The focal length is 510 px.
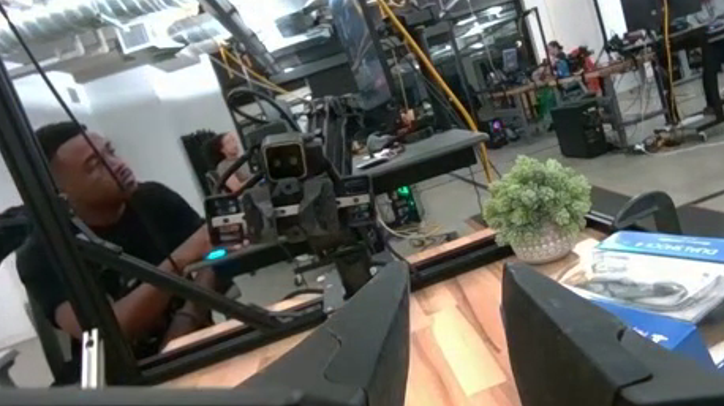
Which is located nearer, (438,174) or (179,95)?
(438,174)

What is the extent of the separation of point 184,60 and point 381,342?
5715 millimetres

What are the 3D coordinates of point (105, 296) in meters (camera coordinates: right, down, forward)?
(-0.358, 0.131, 0.758)

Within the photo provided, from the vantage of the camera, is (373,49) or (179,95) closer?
(373,49)

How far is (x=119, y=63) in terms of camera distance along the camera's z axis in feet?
16.95

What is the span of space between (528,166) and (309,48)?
4801 mm

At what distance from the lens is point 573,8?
5.08 meters

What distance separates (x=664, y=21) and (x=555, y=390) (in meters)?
4.74

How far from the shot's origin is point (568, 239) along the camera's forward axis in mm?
662

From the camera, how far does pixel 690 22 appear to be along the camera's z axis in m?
3.92

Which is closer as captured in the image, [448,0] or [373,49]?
[373,49]

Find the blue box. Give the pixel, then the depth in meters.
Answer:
[690, 281], 0.392 meters

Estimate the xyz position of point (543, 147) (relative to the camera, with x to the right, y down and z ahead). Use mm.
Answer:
(1945, -593, 5287)

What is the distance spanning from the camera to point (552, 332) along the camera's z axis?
0.253 ft

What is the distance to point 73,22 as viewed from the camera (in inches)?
173.85

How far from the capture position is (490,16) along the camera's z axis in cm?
528.7

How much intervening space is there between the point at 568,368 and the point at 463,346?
0.51 m

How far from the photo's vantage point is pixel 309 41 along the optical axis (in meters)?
5.14
